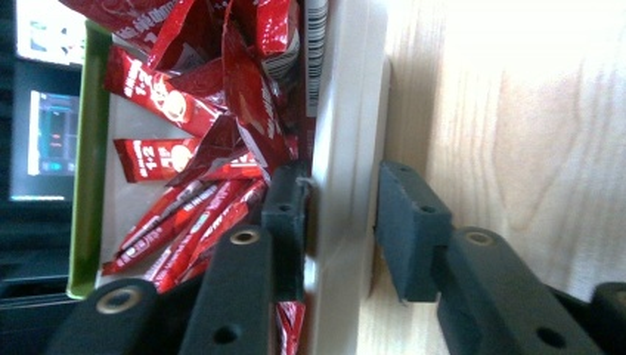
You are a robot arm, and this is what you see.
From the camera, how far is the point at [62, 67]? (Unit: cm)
It's 144.3 cm away.
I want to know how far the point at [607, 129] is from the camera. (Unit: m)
Approximately 0.078 m.
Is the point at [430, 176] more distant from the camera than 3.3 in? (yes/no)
Yes
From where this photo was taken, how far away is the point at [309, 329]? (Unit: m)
Close to 0.078 m.
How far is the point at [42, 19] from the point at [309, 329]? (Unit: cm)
About 182.4 cm, straight-line.
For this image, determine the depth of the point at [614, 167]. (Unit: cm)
Approximately 7.7 cm.
